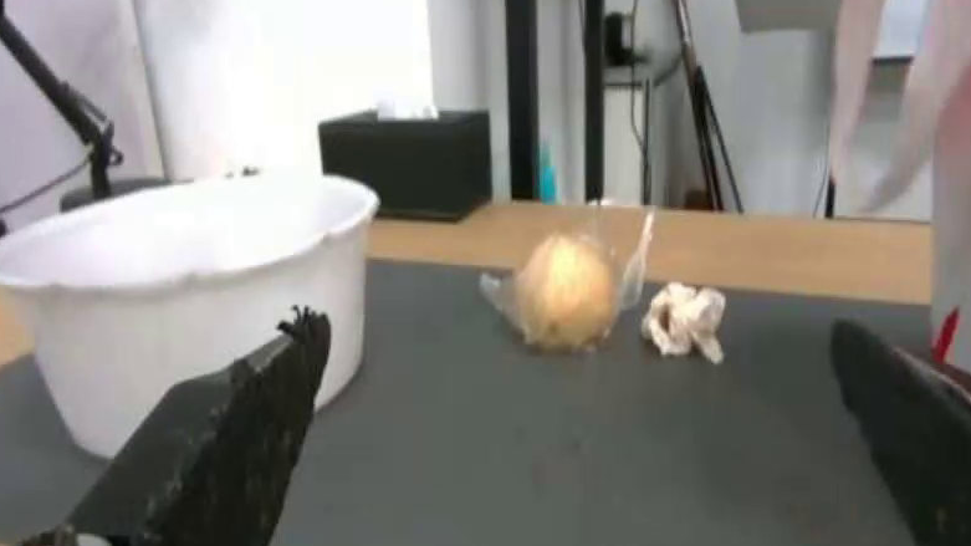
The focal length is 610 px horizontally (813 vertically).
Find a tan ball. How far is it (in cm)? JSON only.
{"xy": [567, 292], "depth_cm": 44.4}
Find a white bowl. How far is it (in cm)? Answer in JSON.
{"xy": [144, 289], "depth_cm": 30.4}
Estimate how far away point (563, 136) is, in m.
1.481
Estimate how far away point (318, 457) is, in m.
0.367
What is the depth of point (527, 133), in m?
0.981
